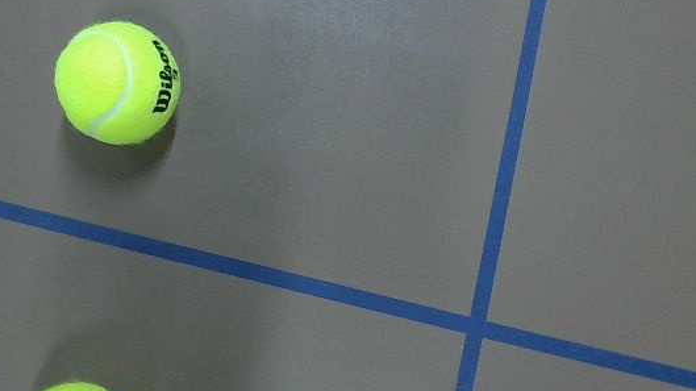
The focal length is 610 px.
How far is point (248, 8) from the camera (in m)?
0.390
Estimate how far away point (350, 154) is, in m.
0.377
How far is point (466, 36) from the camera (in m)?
0.390
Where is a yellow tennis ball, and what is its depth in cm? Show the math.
Location: (116, 78)
Endpoints: (60, 54), (172, 110)
Apparent span = √((172 - 60)² + (110 - 54)²) = 125 px
Actual span ≈ 6.6 cm
Distance = focal length × actual span / apparent span = 610 × 6.6 / 125 = 32.2 cm
